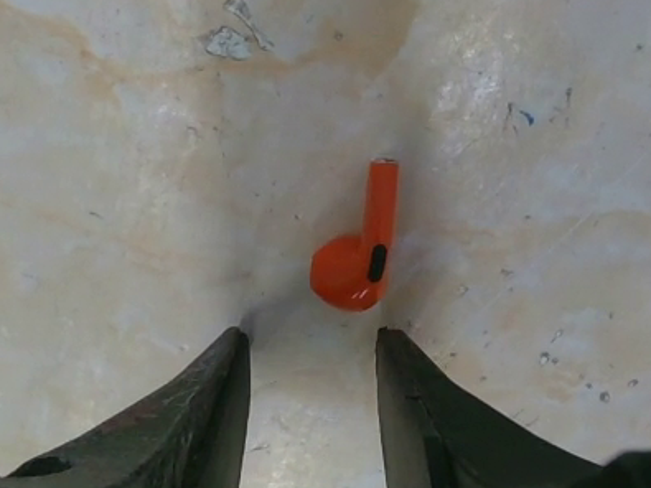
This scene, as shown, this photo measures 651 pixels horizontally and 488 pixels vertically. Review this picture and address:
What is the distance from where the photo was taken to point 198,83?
0.123 meters

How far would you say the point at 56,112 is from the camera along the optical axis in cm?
12.6

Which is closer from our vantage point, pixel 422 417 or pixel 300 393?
pixel 422 417

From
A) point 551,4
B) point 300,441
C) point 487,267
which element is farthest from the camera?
point 300,441

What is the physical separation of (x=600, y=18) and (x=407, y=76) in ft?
0.120

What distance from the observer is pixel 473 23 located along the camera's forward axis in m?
0.118

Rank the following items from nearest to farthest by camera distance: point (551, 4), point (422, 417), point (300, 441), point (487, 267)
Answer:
point (422, 417) → point (551, 4) → point (487, 267) → point (300, 441)

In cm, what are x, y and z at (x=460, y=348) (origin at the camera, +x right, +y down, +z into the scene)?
(3.2, 2.5, 15.3)

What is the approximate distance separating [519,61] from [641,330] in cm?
7.3

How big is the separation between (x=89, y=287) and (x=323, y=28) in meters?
0.076

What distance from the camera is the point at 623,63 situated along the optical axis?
122 millimetres

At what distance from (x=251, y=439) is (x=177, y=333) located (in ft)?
0.120

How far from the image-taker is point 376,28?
4.67 inches

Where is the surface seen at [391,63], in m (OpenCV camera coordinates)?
(0.012, -0.034, 0.122)

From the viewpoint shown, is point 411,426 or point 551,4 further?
point 551,4

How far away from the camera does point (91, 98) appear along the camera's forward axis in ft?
0.408

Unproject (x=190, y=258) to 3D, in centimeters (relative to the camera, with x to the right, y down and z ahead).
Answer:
(-2.9, 0.3, 14.1)

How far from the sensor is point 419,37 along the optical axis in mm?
119

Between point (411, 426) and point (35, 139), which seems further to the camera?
point (35, 139)

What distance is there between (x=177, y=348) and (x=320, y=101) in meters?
0.068

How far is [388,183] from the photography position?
0.423 ft

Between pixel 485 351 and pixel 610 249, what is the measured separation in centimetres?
3.7

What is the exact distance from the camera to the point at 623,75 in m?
0.123
